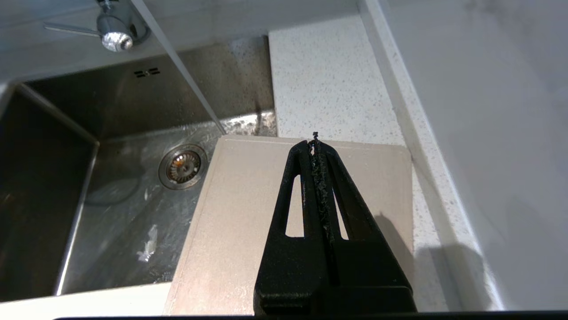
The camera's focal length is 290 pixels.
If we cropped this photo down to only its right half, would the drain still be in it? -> no
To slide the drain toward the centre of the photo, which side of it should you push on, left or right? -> left
